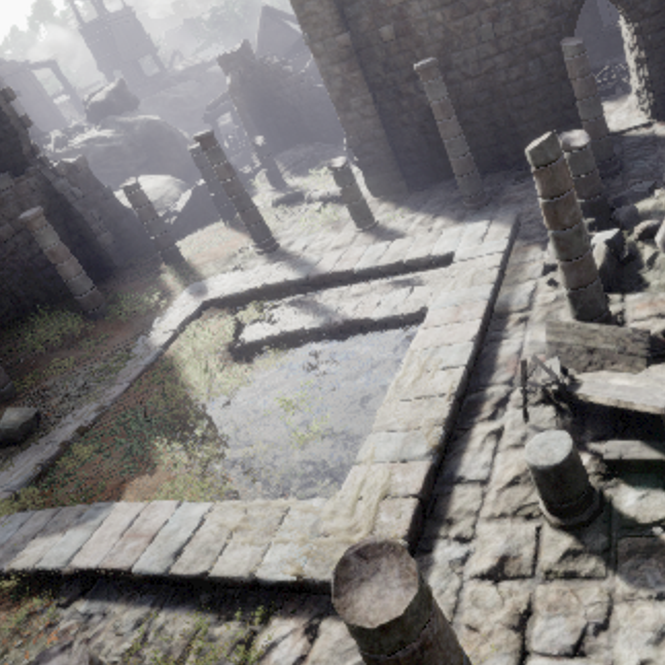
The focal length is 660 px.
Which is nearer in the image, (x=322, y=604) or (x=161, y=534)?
(x=322, y=604)

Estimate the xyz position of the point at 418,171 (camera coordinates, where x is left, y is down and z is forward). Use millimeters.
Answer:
(-2821, -5124, 20296)

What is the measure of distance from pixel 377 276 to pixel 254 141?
13.7m

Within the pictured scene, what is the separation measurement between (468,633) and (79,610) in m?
5.78

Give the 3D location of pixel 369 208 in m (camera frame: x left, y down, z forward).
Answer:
(-1.16, -3.59, 18.69)

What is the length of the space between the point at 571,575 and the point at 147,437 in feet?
30.7

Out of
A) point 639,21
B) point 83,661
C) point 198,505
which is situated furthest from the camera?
point 639,21

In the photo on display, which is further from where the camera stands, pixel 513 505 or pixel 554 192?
pixel 554 192

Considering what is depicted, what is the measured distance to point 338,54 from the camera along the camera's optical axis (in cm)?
1860

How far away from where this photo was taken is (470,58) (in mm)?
17551

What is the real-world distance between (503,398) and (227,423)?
564cm

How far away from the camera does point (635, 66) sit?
16.2 meters

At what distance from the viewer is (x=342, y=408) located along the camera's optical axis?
39.7 feet

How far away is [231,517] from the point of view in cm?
990

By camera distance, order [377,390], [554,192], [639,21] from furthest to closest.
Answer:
[639,21], [377,390], [554,192]

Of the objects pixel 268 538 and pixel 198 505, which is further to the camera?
pixel 198 505

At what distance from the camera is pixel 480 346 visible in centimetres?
1104

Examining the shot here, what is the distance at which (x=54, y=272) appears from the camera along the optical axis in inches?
858

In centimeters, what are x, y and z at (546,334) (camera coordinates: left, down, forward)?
(-341, 2, 1001)

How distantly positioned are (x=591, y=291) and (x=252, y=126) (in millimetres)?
24877

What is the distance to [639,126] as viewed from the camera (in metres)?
16.7

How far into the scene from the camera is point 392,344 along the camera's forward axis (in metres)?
13.3

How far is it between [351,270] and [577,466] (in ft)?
31.3
